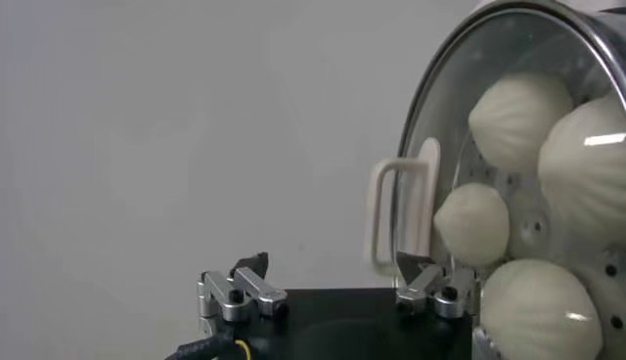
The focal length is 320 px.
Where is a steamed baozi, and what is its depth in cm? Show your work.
Pixel: (518, 117)
Opposite edges: (488, 163), (542, 75)
Size in the image = sqrt((542 - 488)^2 + (163 - 75)^2) = 103 px
True size ≈ 7.3 cm
Distance = focal length * true size / size in the image = 320 * 7.3 / 103 = 22.7 cm
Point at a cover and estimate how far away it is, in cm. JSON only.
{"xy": [509, 58], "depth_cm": 24.7}
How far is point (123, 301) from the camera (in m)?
0.512
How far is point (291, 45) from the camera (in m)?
0.530
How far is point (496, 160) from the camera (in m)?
0.256
